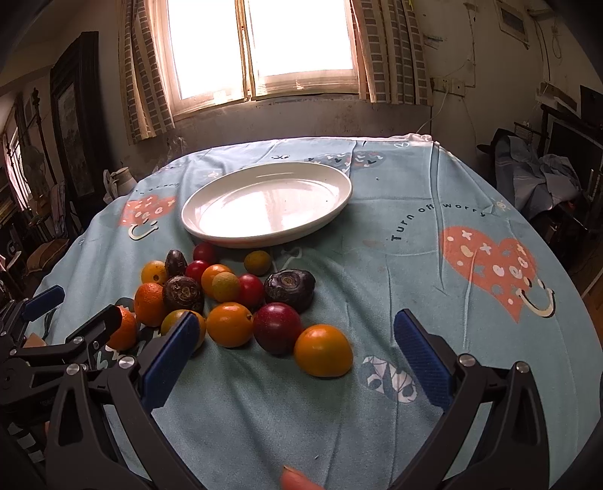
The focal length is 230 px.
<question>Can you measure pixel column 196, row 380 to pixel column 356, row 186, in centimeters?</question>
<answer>~34.4cm.</answer>
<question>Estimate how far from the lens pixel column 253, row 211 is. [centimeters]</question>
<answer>~34.0cm.</answer>
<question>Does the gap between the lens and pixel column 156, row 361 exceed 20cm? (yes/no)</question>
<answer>No.</answer>
